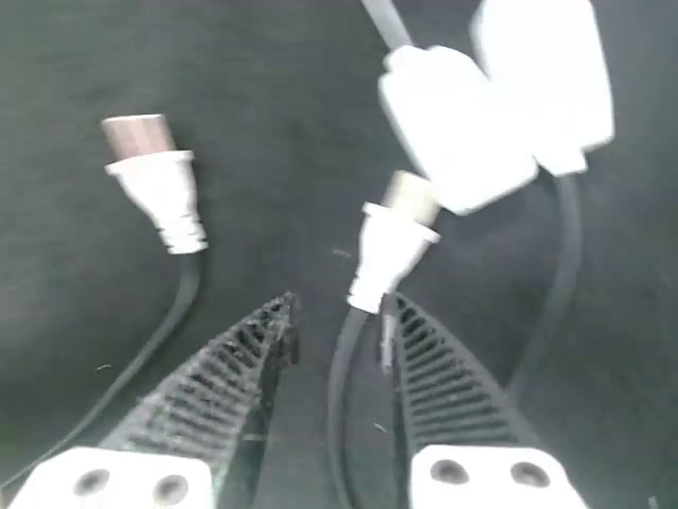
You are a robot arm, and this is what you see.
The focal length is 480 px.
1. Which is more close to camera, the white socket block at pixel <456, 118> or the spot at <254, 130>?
The white socket block at pixel <456, 118>
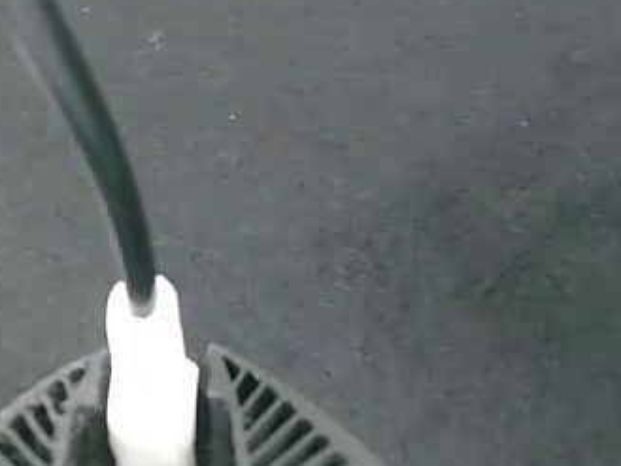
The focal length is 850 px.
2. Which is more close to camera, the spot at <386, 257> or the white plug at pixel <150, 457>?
The white plug at pixel <150, 457>
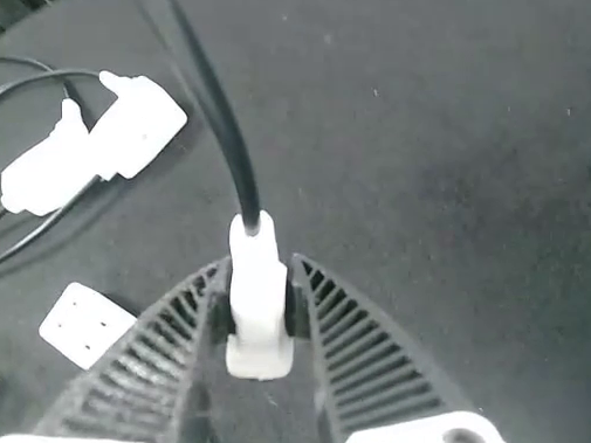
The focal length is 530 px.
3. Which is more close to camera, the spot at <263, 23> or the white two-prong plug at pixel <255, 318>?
The white two-prong plug at pixel <255, 318>
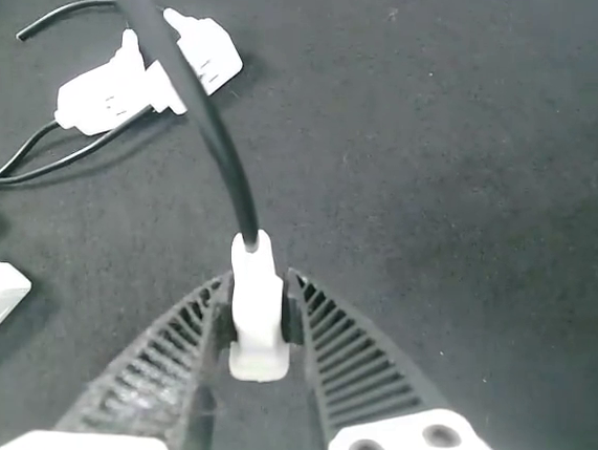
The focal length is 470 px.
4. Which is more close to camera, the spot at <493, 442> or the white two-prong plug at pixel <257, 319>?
The white two-prong plug at pixel <257, 319>
